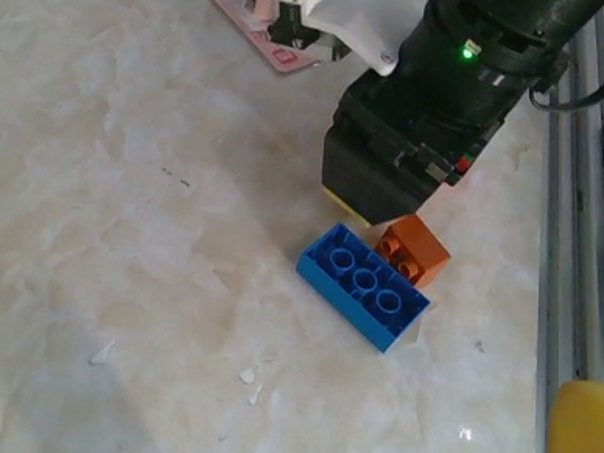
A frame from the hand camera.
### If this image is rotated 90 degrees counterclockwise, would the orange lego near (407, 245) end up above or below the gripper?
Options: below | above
above

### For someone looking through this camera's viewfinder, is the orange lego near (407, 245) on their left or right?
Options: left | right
right

